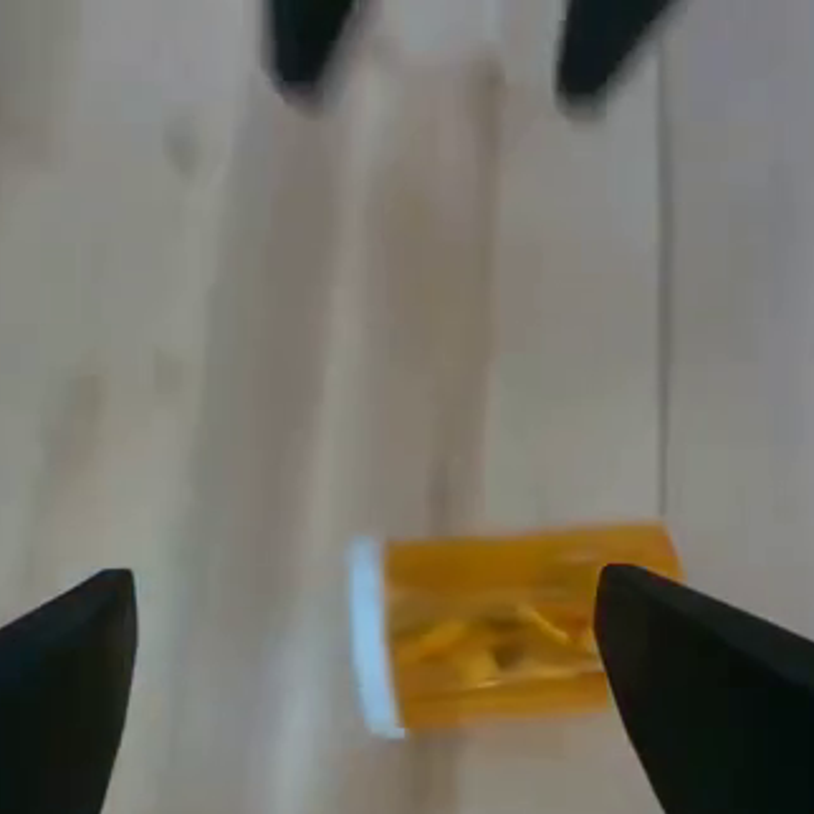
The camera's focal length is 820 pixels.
the orange bottle seen at (471, 607) left-right relation to gripper: Right.
Up/down to aim the jaws at the orange bottle seen at (471, 607) (camera frame): Down.
the orange bottle seen at (471, 607) depth (from camera): 0.20 metres.
